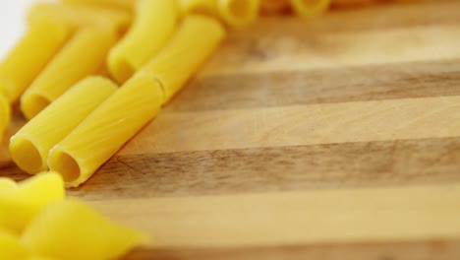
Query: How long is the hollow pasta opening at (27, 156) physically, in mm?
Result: Approximately 12 millimetres
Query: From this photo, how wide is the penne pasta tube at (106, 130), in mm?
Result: Approximately 13 millimetres
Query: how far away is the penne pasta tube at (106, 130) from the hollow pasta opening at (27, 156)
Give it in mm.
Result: Approximately 24 millimetres
